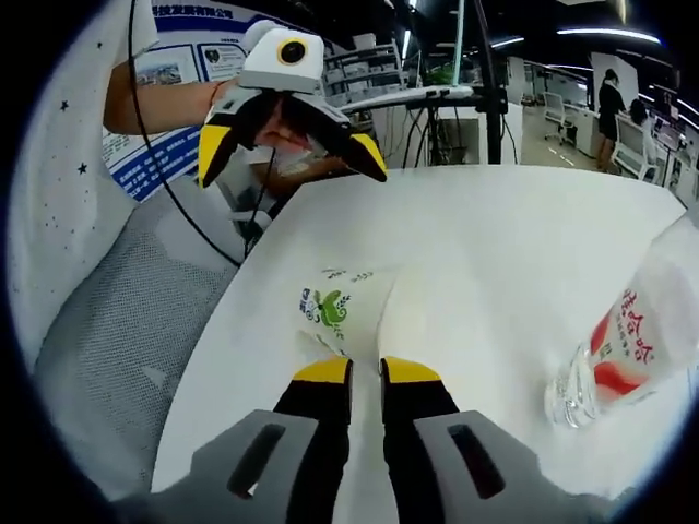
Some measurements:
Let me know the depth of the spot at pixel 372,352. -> 4.5 inches
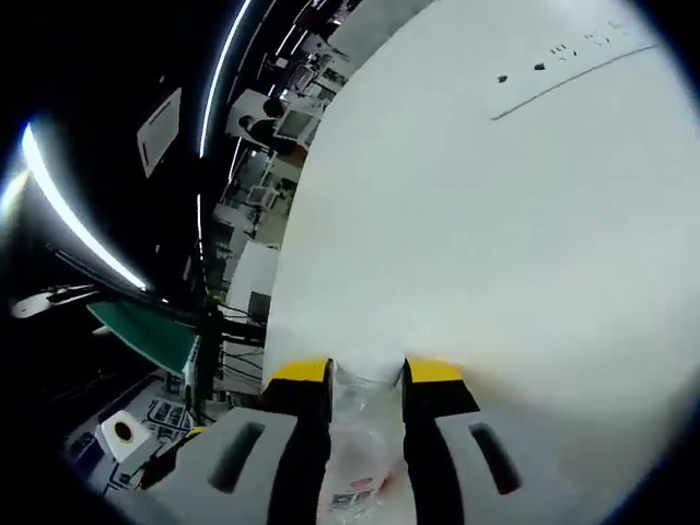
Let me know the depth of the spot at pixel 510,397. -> 2.7 inches
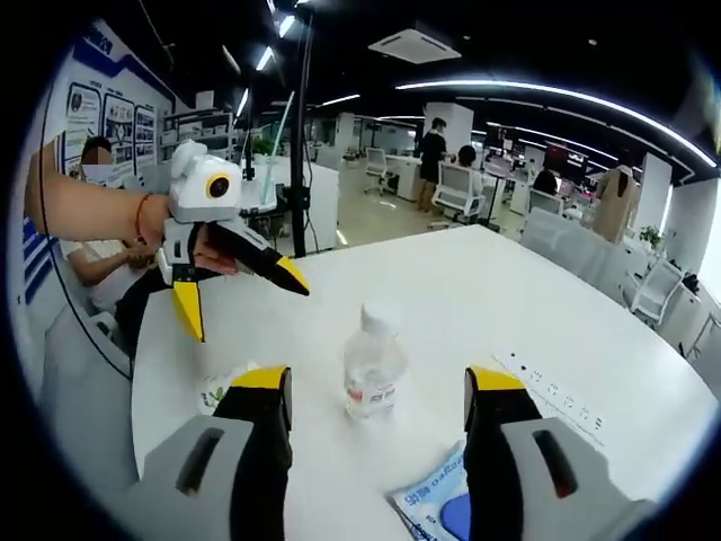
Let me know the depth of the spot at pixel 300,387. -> 10.9 inches
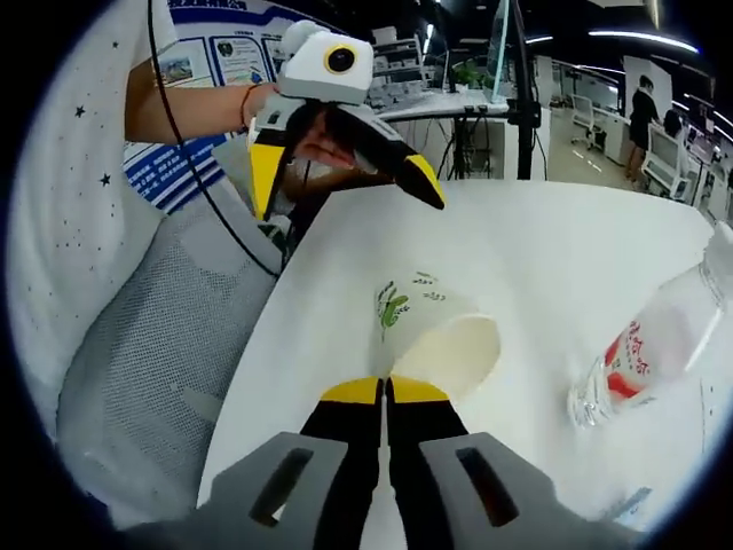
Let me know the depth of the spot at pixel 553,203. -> 12.9 inches
